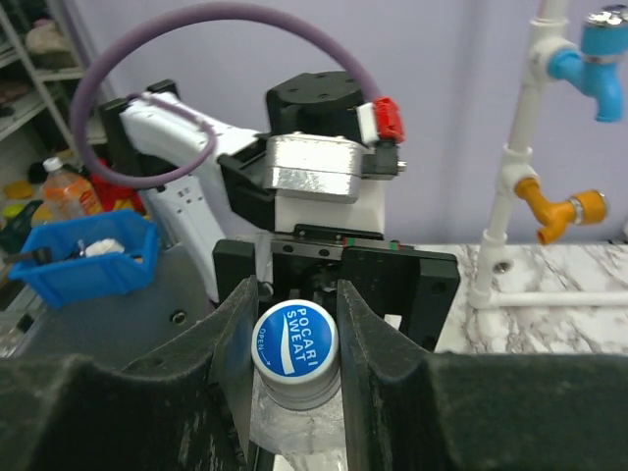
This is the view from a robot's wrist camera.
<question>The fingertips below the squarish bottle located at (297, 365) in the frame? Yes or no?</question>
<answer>no</answer>
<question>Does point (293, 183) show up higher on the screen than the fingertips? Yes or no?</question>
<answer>yes</answer>
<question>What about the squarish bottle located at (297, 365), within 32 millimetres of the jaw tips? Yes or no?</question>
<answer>no</answer>
